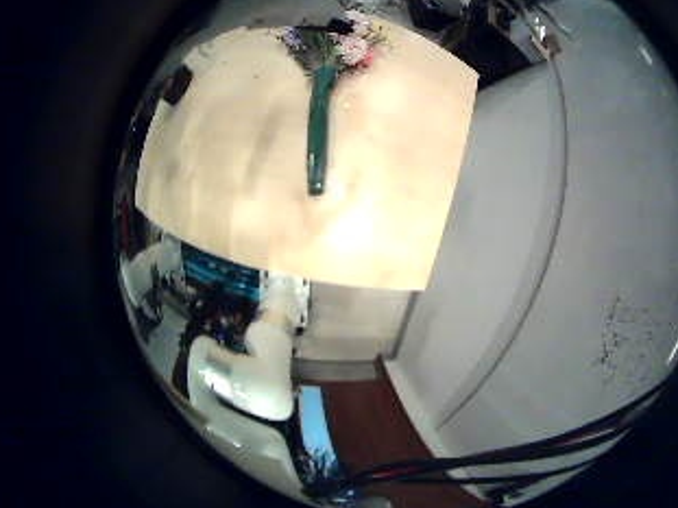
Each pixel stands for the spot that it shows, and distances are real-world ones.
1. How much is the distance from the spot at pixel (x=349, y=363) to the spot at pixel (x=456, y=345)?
113.9 cm
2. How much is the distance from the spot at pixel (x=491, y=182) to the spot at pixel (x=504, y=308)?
68.0 cm
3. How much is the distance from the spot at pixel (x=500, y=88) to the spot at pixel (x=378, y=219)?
133.3 cm
